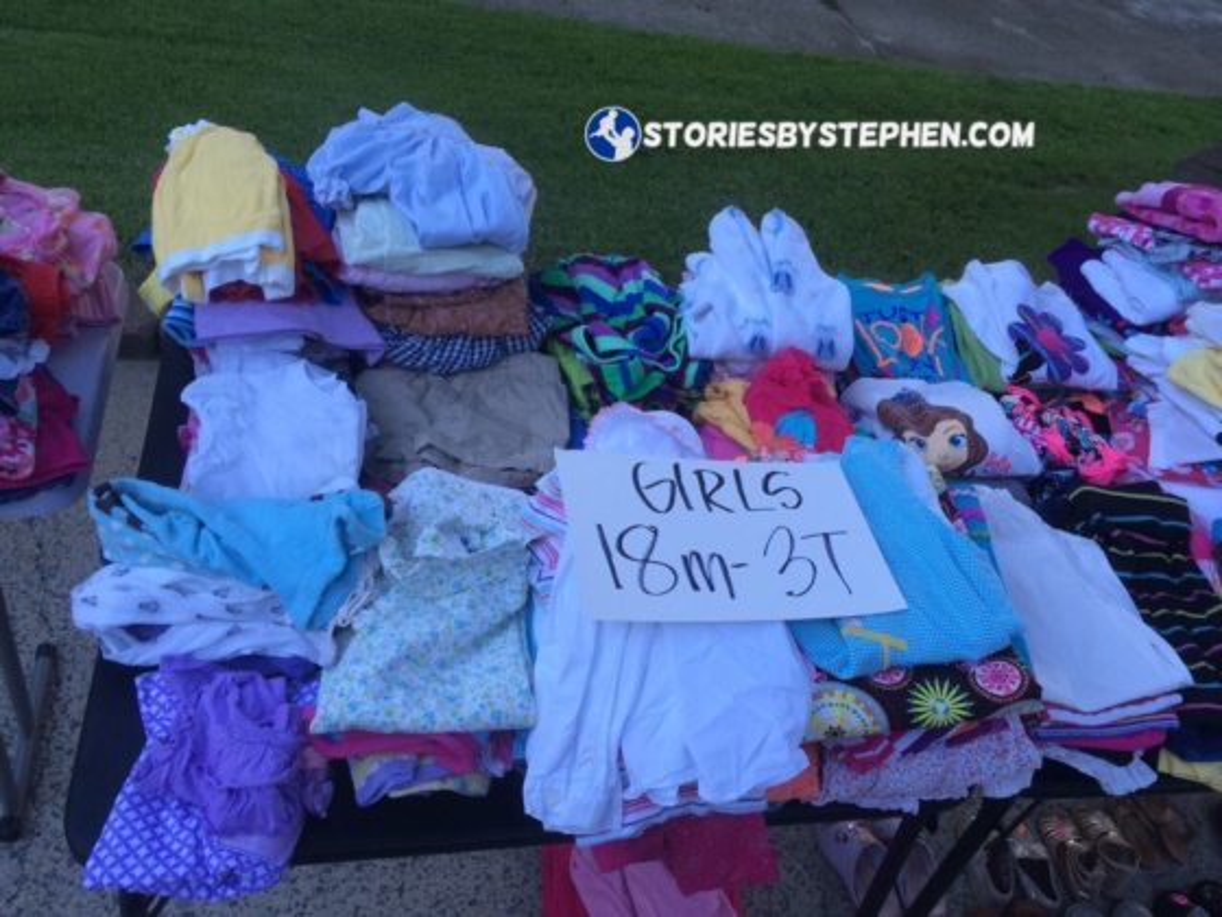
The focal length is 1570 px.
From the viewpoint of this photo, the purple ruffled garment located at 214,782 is 3.8ft away.
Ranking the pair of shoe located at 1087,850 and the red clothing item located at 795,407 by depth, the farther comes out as the pair of shoe.
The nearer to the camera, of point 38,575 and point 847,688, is point 847,688.
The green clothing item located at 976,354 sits 5.5ft from the camera.
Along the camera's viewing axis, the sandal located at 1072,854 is 5.6ft out.
